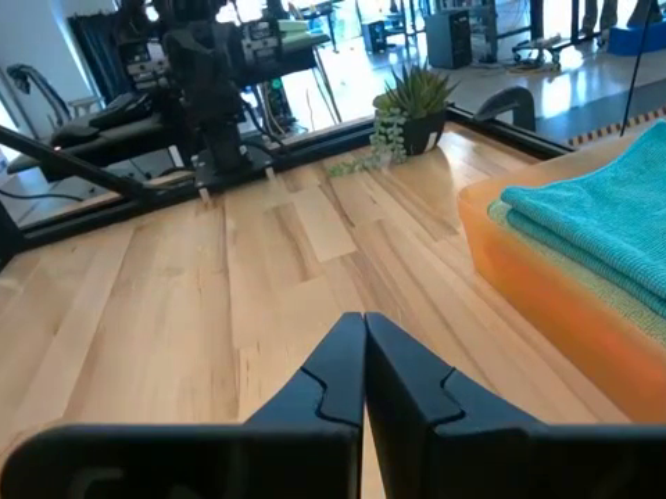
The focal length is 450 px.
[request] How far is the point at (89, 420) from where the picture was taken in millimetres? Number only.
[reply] 336
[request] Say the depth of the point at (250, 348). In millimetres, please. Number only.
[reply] 368
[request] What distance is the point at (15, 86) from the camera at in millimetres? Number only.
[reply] 3070
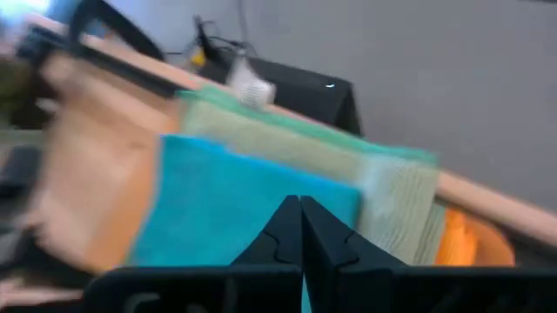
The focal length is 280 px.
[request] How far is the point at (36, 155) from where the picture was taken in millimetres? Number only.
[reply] 213
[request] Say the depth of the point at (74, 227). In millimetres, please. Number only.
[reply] 339
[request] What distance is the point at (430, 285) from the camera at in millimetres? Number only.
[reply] 36
